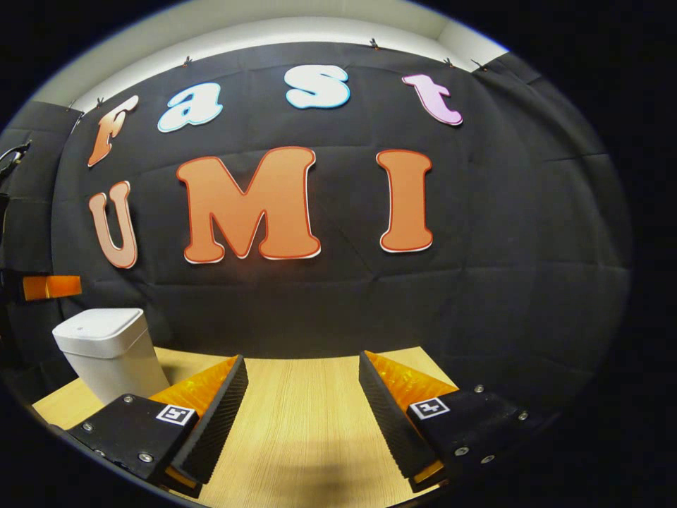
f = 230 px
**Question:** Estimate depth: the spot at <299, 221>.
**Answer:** approximately 52.1 centimeters

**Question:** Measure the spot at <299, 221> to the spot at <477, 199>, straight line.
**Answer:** approximately 56.1 centimeters

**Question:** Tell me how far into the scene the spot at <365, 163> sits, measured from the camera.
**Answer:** approximately 53.0 centimeters

